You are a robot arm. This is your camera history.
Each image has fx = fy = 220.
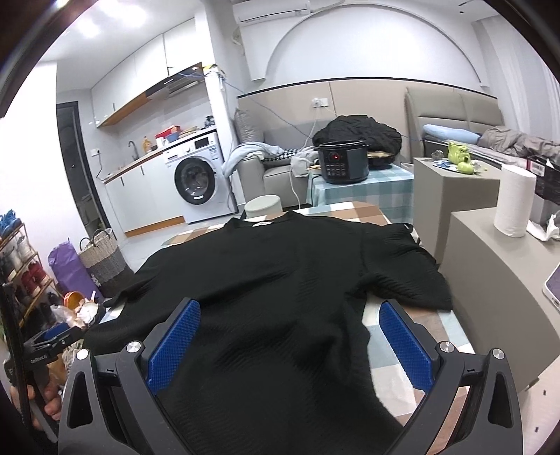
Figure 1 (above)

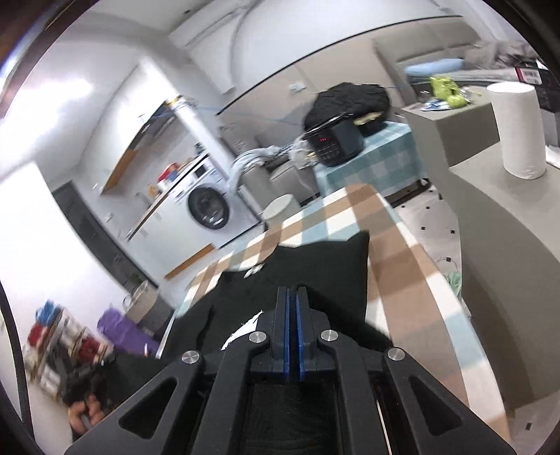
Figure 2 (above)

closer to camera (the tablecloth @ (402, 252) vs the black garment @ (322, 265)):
the tablecloth
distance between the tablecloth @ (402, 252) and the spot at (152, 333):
1.95 m
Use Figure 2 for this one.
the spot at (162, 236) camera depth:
2.64 m
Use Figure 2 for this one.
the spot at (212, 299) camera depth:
0.52 m
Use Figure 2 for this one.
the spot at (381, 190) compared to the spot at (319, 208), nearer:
the spot at (319, 208)
